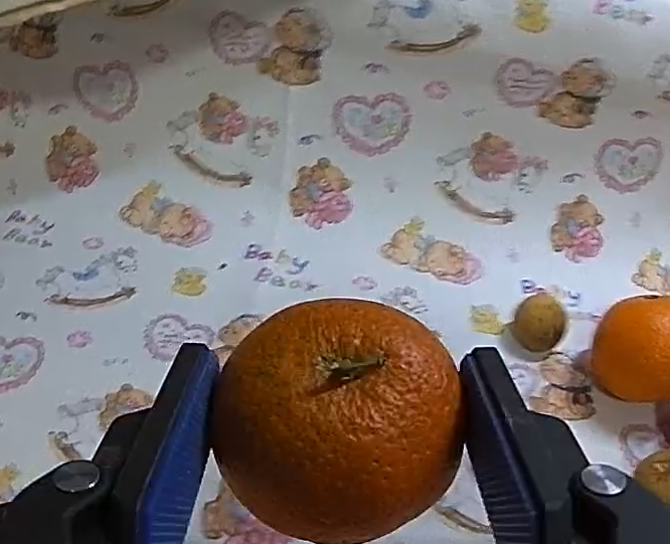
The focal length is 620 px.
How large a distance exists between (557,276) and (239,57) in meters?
0.184

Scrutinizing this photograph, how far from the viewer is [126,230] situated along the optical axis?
0.291 m

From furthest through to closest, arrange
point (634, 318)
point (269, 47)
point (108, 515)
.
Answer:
point (269, 47)
point (634, 318)
point (108, 515)

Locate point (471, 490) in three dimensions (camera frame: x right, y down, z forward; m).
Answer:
(0.046, 0.075, 0.198)

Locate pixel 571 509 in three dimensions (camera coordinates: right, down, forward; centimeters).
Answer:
(3.3, 3.4, 7.7)

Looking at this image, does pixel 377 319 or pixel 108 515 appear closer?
pixel 108 515

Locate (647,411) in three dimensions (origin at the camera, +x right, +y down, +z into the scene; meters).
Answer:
(0.127, 0.060, 0.226)

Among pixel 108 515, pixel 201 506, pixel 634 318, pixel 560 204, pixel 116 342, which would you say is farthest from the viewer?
pixel 560 204

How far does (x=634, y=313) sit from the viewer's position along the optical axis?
0.216 metres

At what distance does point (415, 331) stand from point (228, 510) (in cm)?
10.9

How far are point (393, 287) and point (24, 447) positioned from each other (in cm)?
17.0

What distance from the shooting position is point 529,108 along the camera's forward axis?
26.8 centimetres

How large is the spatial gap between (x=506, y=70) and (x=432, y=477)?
0.205 meters

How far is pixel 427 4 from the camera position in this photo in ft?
0.788

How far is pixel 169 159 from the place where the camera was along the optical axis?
29.6cm

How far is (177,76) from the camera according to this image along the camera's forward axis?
0.897 ft

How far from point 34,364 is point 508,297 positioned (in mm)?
207

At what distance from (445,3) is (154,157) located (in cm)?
15.9

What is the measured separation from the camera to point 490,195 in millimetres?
295

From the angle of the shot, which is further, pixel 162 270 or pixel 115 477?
pixel 162 270

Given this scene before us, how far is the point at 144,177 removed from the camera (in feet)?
0.980

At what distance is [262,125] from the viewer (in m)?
0.285

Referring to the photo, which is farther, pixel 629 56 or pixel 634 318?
pixel 629 56
